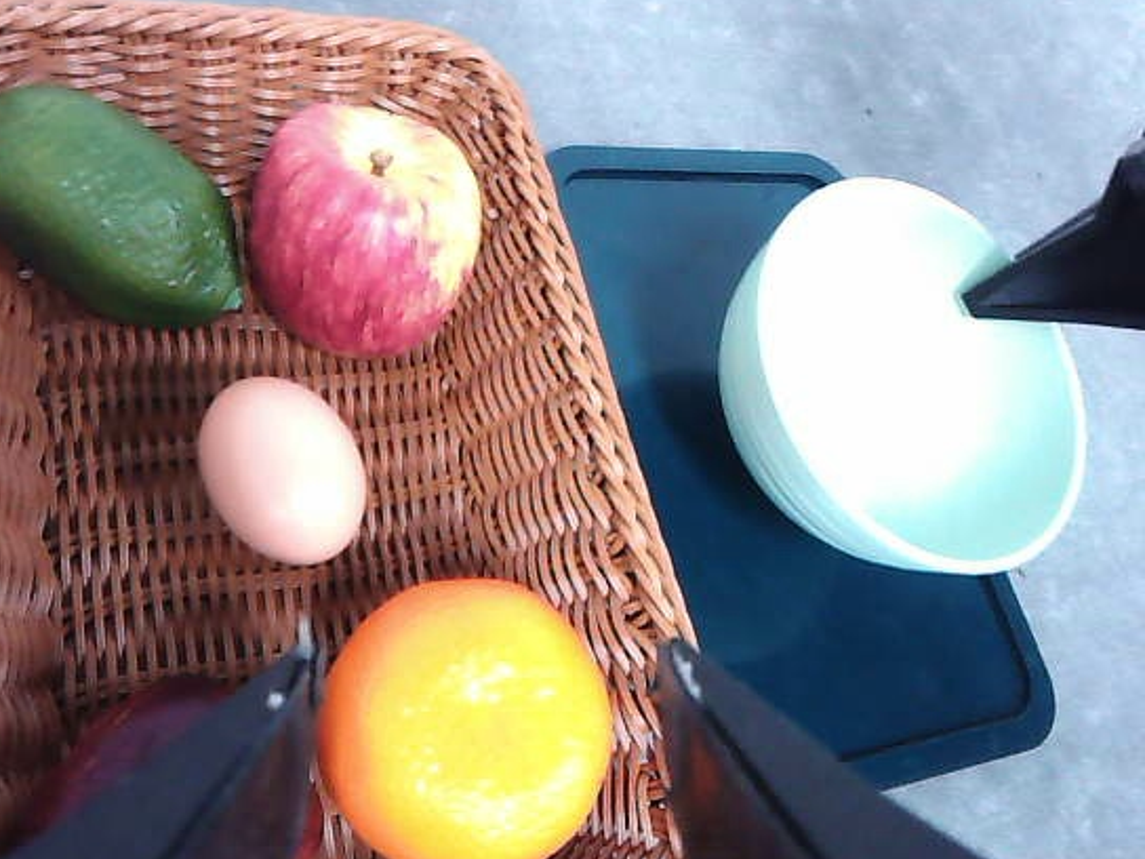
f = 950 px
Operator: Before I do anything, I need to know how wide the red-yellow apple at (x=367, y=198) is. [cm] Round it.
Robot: 7 cm.
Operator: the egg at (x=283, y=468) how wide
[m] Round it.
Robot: 0.06 m.
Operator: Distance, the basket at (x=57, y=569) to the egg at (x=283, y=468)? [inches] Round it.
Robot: 3 in.
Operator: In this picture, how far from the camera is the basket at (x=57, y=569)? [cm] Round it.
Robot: 27 cm.
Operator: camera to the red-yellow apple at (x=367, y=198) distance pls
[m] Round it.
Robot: 0.27 m.
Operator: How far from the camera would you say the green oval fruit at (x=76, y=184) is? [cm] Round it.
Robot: 26 cm.
